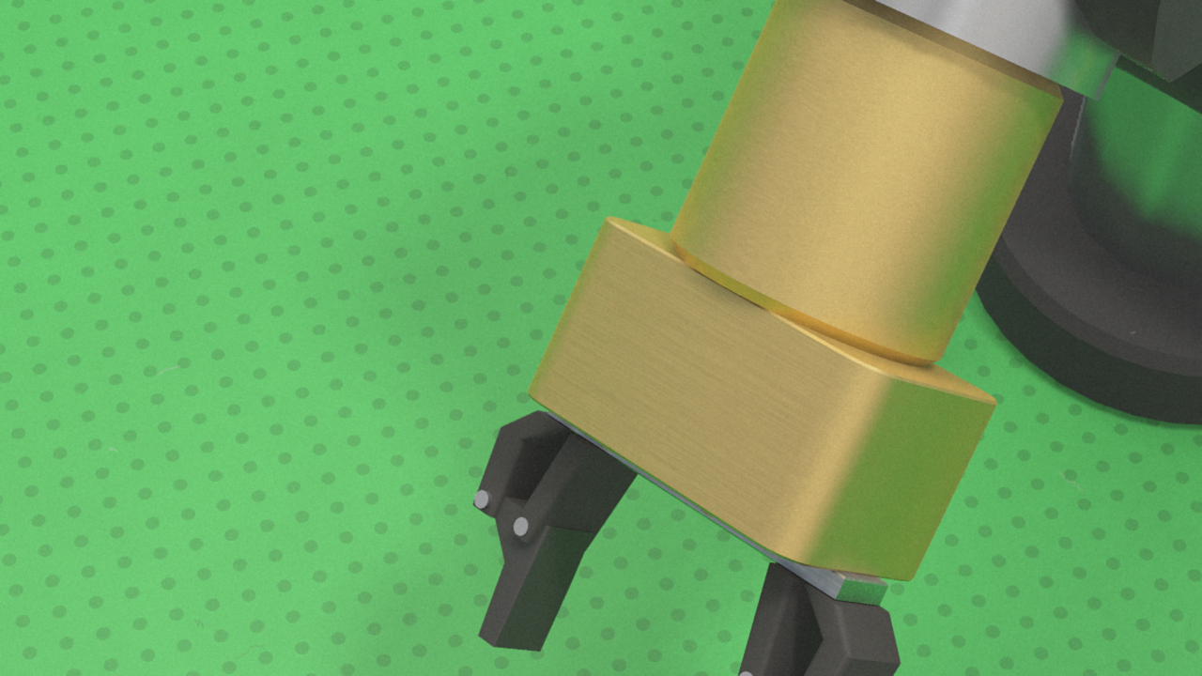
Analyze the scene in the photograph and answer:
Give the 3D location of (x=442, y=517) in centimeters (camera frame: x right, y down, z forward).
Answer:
(-4.9, 5.6, 84.7)

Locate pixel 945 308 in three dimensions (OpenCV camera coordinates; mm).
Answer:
(78, -7, 617)

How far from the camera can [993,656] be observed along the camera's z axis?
822 mm

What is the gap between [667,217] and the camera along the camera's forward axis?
0.915 meters

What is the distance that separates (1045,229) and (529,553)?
274 mm

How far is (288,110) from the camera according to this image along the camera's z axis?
0.939 meters

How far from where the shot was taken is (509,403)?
34.32 inches

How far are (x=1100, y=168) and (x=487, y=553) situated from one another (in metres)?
0.225

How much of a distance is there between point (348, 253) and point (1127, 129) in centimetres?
25.9

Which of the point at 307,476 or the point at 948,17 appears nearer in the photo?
the point at 948,17

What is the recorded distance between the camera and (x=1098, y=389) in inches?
34.05

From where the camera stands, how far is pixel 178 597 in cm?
82.9

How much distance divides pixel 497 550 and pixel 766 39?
10.50 inches

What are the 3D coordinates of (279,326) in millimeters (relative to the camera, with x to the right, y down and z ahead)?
(-105, -4, 887)

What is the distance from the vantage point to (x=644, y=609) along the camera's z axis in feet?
2.721

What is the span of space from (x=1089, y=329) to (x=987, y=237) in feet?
0.795

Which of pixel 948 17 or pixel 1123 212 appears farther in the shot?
pixel 1123 212

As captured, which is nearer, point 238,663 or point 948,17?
point 948,17

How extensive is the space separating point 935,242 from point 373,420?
303 mm

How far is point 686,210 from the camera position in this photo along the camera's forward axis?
62.9 cm

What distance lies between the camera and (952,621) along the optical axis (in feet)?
2.720
